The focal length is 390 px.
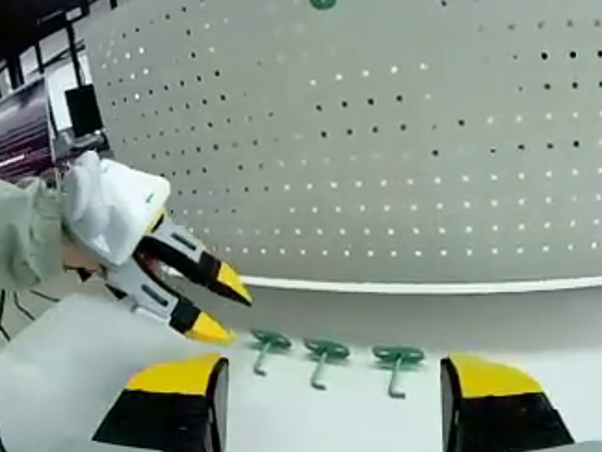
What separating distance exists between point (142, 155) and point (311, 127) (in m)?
0.242

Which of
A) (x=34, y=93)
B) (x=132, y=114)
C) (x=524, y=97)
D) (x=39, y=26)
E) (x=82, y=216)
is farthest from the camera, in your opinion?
(x=34, y=93)

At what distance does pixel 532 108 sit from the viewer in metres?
0.274

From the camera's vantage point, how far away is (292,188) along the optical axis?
40.3 centimetres

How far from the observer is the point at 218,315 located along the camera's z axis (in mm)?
446

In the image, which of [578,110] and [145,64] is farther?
[145,64]

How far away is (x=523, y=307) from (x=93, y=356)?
46.8cm

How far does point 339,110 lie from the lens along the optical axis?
343mm

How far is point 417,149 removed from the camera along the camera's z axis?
0.332m

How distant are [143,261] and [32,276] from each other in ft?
0.331

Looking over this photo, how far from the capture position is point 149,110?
43.5 cm

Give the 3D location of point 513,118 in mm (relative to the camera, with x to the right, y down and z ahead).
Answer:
(177, -86, 284)

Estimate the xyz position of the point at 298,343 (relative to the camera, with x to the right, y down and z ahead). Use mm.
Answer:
(-4, 116, 376)

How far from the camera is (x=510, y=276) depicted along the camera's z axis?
35.3 cm

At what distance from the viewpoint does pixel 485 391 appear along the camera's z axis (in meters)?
0.084

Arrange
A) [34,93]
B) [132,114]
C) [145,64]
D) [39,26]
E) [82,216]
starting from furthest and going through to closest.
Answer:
1. [34,93]
2. [39,26]
3. [132,114]
4. [145,64]
5. [82,216]

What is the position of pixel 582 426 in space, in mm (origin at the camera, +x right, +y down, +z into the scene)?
(193, 151, 199)

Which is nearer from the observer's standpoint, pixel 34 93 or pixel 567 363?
pixel 567 363

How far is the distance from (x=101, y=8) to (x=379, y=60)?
513.7 cm

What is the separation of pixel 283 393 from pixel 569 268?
0.969ft

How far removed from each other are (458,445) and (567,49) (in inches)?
12.00

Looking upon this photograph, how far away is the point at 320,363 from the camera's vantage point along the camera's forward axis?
0.333 metres

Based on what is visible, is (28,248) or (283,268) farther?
(283,268)
